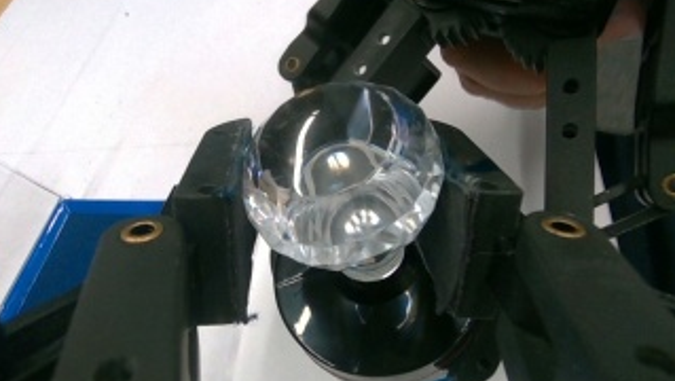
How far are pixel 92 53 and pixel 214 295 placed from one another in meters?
0.36

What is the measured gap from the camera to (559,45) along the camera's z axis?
10.8 centimetres

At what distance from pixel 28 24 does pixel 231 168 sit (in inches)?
18.10

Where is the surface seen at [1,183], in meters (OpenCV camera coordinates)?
(-0.227, -0.005, 0.294)

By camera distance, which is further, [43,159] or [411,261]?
[43,159]

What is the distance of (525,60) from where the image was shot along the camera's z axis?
0.382 feet

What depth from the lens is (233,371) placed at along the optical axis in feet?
0.64

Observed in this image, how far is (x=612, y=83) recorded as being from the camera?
0.12m

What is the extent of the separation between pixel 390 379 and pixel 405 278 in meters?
0.02

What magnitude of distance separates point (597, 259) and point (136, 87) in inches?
12.87

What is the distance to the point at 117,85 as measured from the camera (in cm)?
33.1

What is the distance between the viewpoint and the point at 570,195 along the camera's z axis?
0.11 metres

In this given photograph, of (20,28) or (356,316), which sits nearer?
(356,316)

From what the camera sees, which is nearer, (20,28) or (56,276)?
(56,276)

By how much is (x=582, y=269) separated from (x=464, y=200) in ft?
0.07

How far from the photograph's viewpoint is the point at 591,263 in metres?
0.07

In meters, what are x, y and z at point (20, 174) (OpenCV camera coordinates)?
(-0.216, -0.011, 0.297)

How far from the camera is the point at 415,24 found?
0.12 m

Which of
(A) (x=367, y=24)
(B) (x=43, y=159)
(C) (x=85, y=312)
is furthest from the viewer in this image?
(B) (x=43, y=159)

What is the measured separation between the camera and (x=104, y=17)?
1.285 ft

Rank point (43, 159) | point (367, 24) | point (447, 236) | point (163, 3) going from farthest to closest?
1. point (163, 3)
2. point (43, 159)
3. point (367, 24)
4. point (447, 236)

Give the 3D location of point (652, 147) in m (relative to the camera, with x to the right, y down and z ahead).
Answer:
(0.067, -0.009, 0.101)

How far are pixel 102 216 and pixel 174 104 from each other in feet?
0.32
